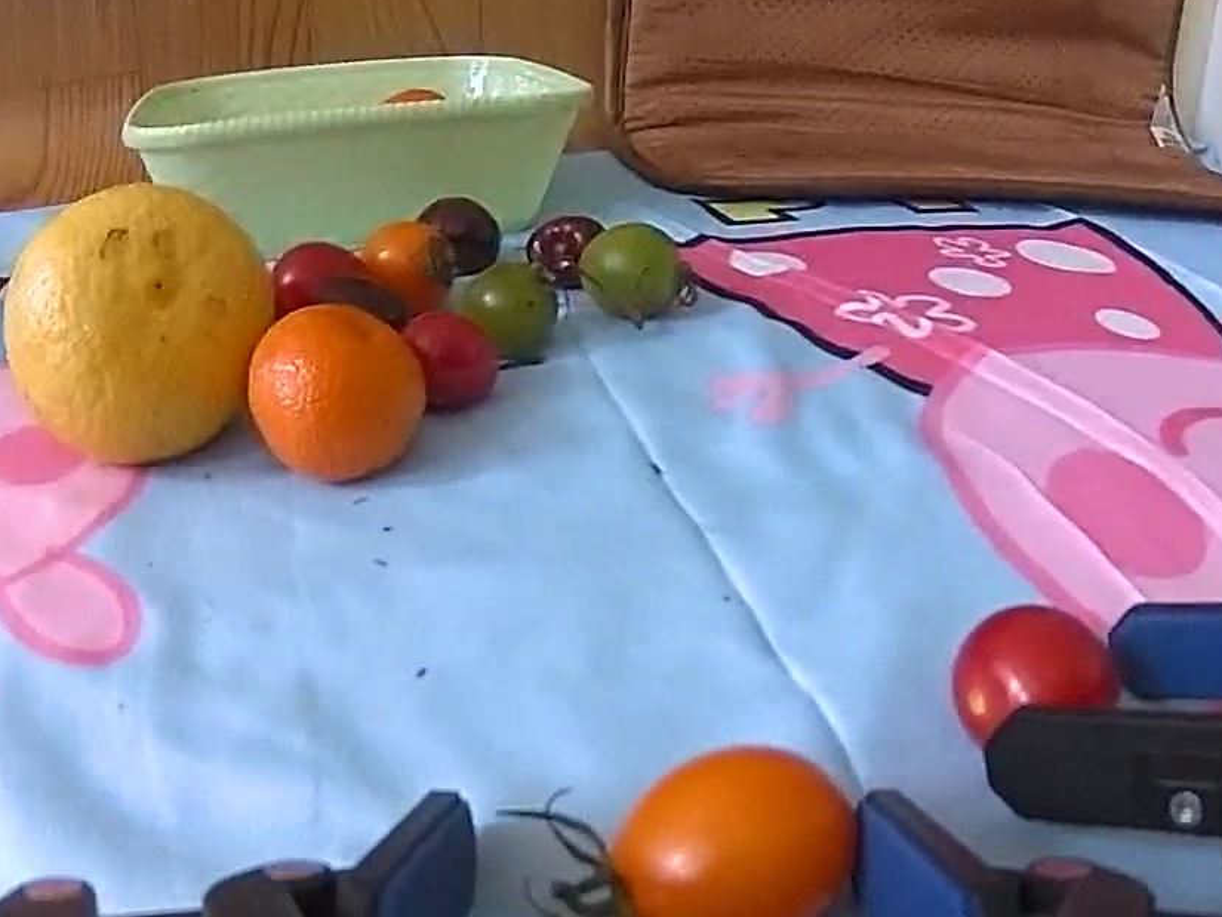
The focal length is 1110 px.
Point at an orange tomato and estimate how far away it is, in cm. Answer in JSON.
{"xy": [726, 870], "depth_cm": 13.9}
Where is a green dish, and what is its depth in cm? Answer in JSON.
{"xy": [356, 137], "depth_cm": 33.5}
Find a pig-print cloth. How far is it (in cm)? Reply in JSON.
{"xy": [504, 551], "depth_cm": 22.1}
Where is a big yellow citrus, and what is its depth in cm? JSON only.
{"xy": [141, 322], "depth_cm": 21.4}
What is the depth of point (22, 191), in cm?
45.0
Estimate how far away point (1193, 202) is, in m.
0.480
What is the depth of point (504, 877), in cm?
15.9
